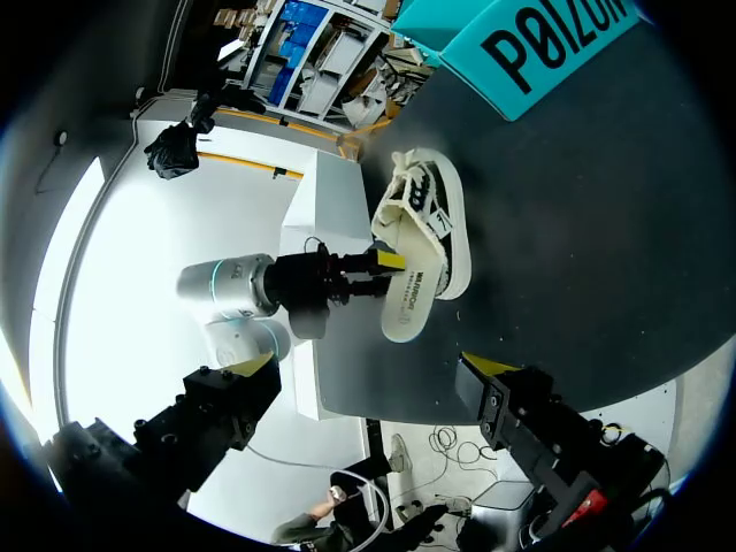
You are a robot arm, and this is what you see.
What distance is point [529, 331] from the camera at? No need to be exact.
The camera sees point [529, 331] at a depth of 228mm.
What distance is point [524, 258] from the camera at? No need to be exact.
The camera sees point [524, 258] at a depth of 246mm.
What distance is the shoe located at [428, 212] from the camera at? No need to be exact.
The camera sees the shoe located at [428, 212] at a depth of 302mm.
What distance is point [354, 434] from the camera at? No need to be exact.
The camera sees point [354, 434] at a depth of 1591mm.
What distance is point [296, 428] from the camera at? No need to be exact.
The camera sees point [296, 428] at a depth of 1381mm.
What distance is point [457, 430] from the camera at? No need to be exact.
The camera sees point [457, 430] at a depth of 1059mm.
